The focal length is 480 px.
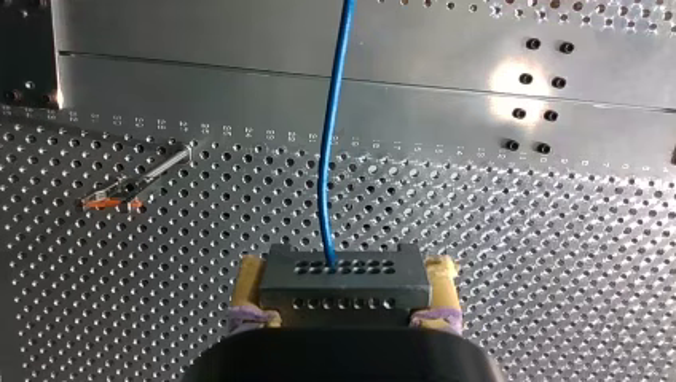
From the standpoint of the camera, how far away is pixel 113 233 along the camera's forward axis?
1.532 feet

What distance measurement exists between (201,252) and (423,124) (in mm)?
247

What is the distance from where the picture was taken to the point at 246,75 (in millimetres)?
420

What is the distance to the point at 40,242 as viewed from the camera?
0.467m

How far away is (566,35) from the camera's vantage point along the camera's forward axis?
420 millimetres

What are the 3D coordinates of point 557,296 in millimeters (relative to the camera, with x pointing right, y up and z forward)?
(224, -95, 496)

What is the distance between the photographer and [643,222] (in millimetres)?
474

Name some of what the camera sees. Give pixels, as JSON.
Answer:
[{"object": "blue cable", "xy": [326, 159]}, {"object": "connector", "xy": [341, 290]}]

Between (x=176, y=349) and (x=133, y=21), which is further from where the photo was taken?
(x=176, y=349)

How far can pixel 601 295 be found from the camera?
0.498m

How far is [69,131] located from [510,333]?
475mm

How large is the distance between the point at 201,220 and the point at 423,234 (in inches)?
8.55

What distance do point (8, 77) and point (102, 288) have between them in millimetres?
213

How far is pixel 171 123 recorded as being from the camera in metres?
0.430

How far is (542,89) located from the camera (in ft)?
1.421

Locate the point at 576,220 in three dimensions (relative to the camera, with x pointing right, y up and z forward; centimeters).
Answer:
(23.1, -1.6, 47.2)
